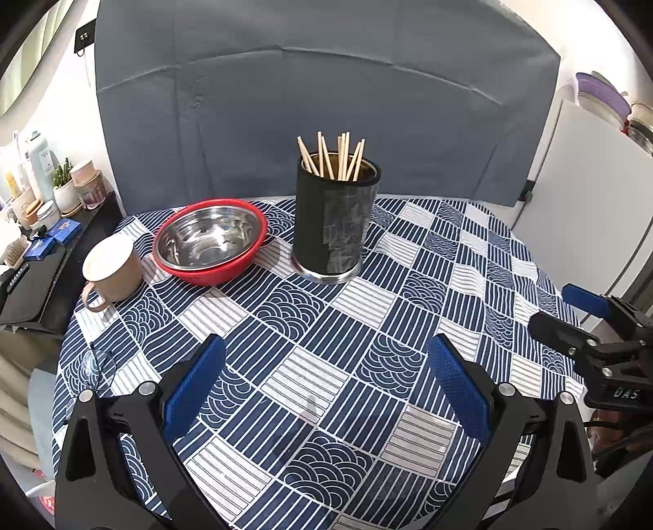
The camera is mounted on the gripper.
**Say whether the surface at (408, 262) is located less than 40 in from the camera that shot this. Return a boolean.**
True

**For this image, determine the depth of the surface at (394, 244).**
Depth: 460 mm.

